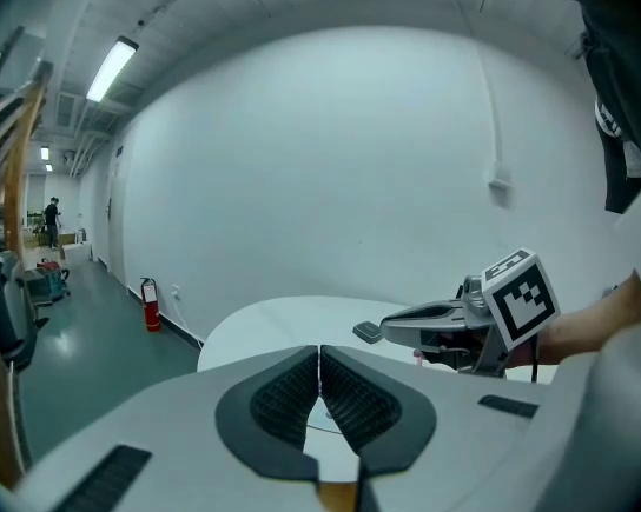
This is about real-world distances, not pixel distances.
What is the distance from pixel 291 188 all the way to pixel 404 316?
709mm

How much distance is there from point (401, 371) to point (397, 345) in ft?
1.386

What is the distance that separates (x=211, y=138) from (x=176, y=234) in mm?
694

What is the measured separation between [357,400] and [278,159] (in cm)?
89.9

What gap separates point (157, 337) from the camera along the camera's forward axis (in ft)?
3.607

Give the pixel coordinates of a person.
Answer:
(52, 217)

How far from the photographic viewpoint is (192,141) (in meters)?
0.927

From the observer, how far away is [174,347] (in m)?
1.073

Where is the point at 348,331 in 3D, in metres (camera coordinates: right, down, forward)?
(0.075, 0.204, 0.458)

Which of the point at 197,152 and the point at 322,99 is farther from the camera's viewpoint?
the point at 197,152

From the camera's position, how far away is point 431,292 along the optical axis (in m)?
0.650

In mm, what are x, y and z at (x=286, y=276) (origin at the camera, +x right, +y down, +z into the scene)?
(-157, 94, 821)

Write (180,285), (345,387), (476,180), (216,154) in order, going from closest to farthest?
(345,387), (476,180), (216,154), (180,285)

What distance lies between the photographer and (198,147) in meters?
0.915

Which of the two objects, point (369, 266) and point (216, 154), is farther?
point (216, 154)

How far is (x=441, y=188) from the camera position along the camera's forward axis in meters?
0.598

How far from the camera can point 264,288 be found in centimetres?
86.6

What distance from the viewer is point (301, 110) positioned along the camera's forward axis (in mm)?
710
